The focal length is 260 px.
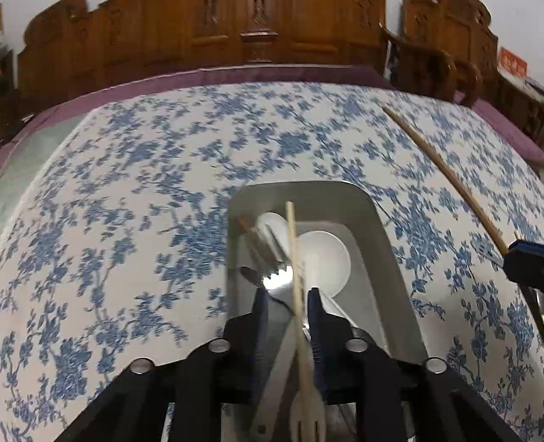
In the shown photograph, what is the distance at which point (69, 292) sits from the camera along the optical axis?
204mm

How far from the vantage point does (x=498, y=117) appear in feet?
2.768

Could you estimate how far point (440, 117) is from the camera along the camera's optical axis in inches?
18.96

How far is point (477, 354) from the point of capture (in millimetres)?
161

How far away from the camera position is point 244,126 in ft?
1.305

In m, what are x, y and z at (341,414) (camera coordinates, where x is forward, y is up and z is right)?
(0.146, -0.140, 0.048)

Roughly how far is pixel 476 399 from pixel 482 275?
0.827ft

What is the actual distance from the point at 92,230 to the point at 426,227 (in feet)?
1.288

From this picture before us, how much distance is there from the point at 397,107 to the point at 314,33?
0.767m

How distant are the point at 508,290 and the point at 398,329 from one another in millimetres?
181

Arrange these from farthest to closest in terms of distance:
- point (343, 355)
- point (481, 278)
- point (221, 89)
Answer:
1. point (221, 89)
2. point (481, 278)
3. point (343, 355)

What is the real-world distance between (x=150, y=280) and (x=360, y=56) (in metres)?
1.258

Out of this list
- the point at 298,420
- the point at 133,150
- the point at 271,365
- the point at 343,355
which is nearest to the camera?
the point at 343,355

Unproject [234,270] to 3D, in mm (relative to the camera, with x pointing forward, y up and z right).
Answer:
(211, -40, -31)

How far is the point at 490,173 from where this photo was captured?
1.141 feet

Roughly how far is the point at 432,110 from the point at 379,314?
55.0 centimetres

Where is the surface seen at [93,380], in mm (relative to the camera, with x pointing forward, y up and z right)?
(152, -133, -157)

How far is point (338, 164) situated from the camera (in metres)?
0.333

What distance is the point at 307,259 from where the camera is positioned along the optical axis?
20.4 centimetres

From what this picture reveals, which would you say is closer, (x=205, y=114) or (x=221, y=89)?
(x=205, y=114)

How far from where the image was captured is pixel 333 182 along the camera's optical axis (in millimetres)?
226

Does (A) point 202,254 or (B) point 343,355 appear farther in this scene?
(A) point 202,254
